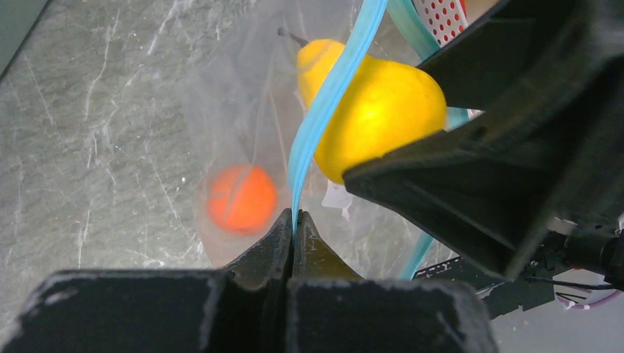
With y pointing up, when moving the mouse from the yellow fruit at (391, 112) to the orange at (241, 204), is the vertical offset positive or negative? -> negative
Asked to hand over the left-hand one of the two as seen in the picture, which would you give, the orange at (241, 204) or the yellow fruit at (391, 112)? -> the orange
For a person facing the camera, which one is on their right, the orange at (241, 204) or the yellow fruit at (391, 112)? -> the orange
